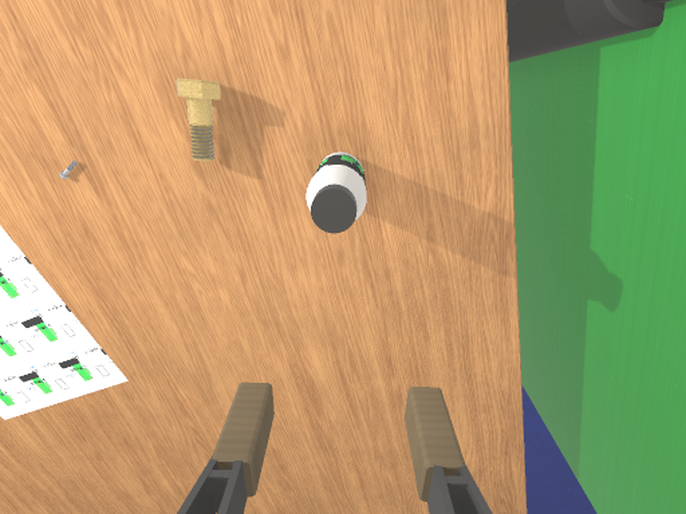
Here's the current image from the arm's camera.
### Camera-wise, the bottle at column 335, row 197 or the bolt at column 200, row 114, which is closer?
[1] the bottle [2] the bolt
[1]

### How far from the bottle at column 335, row 197 is the bolt at column 200, row 114?
[1] 0.039 metres [2] 0.307 metres [3] 0.154 metres [4] 0.077 metres
[3]

### depth from camera for point column 452, row 325
[1] 0.395 metres [2] 0.201 metres
[1]

### What is the distance between the camera and point column 390, row 450?
[1] 4.118 metres [2] 0.986 metres [3] 0.482 metres [4] 2.015 metres
[3]

### Tell me if point column 445, row 118 is nearer to the camera than 0.2 metres.
[1] No [2] Yes
[1]

### What's the camera depth reading for point column 109, row 89?
[1] 0.306 metres [2] 0.209 metres [3] 0.142 metres
[1]

### I need the actual distance from point column 102, row 410 to point column 390, row 450, not the on-screen one.
[1] 0.394 metres [2] 0.214 metres
[1]

### Is the camera more than 0.7 metres away from point column 615, row 332?
[1] No [2] Yes
[1]

